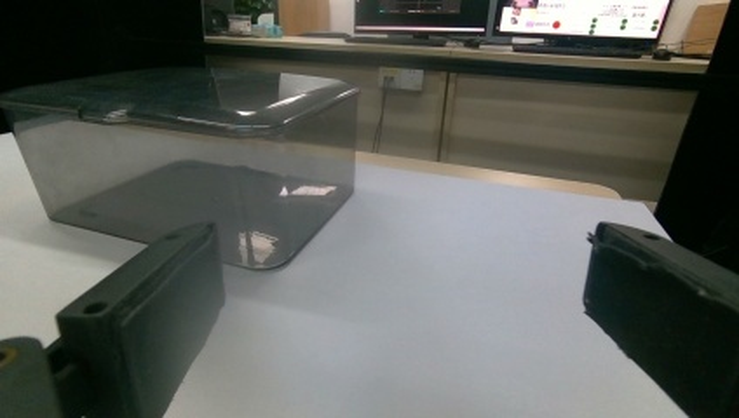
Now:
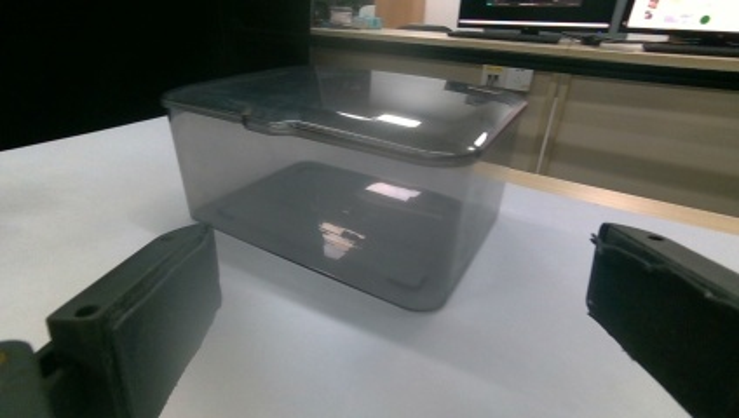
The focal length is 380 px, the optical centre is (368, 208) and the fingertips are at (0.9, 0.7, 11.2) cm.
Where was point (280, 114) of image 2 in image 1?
[115, 105]
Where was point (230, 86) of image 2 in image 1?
[76, 86]
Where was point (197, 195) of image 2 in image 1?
[52, 196]
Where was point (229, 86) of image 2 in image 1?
[74, 86]
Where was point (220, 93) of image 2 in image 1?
[62, 91]
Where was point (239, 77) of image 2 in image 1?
[93, 78]
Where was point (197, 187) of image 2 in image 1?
[50, 187]
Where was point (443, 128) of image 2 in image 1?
[263, 106]
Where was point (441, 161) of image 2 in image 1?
[256, 132]
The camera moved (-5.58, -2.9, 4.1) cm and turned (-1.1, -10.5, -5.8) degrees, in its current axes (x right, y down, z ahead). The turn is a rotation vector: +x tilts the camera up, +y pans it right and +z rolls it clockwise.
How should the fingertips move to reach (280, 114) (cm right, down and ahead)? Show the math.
Match in image 1: (115, 105)
Lens distortion: small
With the camera's turn undone = (115, 105) rotated by (1.1, 10.5, 5.8) degrees = (215, 88)
Shift in x = 215 − 280 = -65 px
Pixels from centre = 215 − 368 = -153 px
Depth = (focal length × move right − pixels from centre × move ahead) / shift = (380 × (-5.58) − (-153) × 4.1) / (-65) = (-2120.4 − (-627.3)) / (-65) = -1493.1 / (-65) = 23.0 cm
Right of the camera = (x − centre x) × depth / focal length = (280 − 368) × 23.0 / 380 = -5.3 cm
Down from the camera = (y − centre y) × depth / focal length = (114 − 208) × 23.0 / 380 = -5.7 cm
Offset = (right, down, depth) − fingertips = (-5.3, -5.7, 23.0) − (0.9, 0.7, 11.2) = (-6.2, -6.4, 11.8) cm
Between the fingers? no
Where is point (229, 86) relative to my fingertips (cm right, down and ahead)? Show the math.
Match in image 1: (74, 86)
Lens distortion: small
With the camera's turn undone = (74, 86) rotated by (1.1, 10.5, 5.8) degrees = (183, 69)
Shift in x = 183 − 229 = -46 px
Pixels from centre = 183 − 368 = -185 px
Depth = (focal length × move right − pixels from centre × move ahead) / shift = (380 × (-5.58) − (-185) × 4.1) / (-46) = (-2120.4 − (-758.5)) / (-46) = -1361.9 / (-46) = 29.6 cm
Right of the camera = (x − centre x) × depth / focal length = (229 − 368) × 29.6 / 380 = -10.8 cm
Down from the camera = (y − centre y) × depth / focal length = (86 − 208) × 29.6 / 380 = -9.5 cm
Offset = (right, down, depth) − fingertips = (-10.8, -9.5, 29.6) − (0.9, 0.7, 11.2) = (-11.7, -10.2, 18.4) cm
Between the fingers? no
